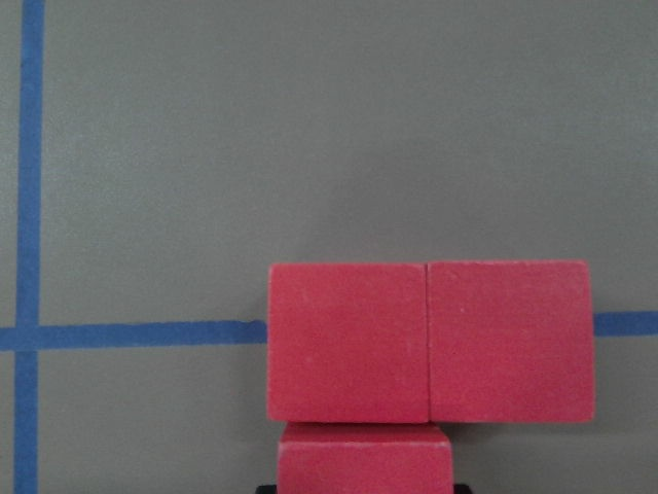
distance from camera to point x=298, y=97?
I'd estimate 20.8 cm.
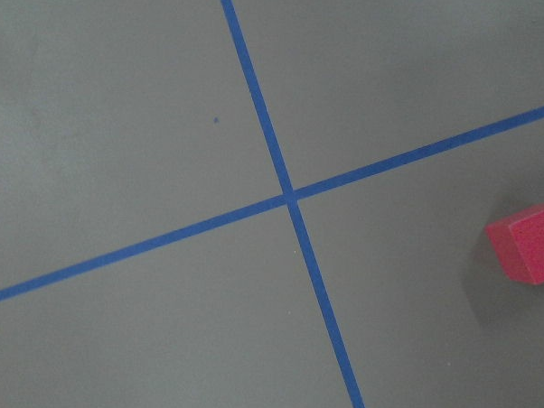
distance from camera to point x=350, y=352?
I'd estimate 37.6 cm.
